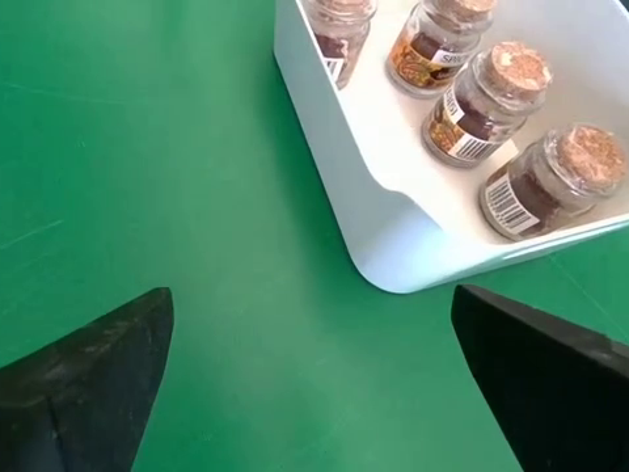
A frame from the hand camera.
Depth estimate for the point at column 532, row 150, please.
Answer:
approx. 210 mm
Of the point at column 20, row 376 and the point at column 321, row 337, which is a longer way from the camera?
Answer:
the point at column 321, row 337
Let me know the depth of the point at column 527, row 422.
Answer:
approx. 86 mm
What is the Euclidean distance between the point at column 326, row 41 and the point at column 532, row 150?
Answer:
approx. 113 mm
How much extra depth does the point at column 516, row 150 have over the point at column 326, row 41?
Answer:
approx. 41 mm
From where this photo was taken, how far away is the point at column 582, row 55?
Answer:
approx. 219 mm
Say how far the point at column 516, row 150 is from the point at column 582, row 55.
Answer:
approx. 57 mm
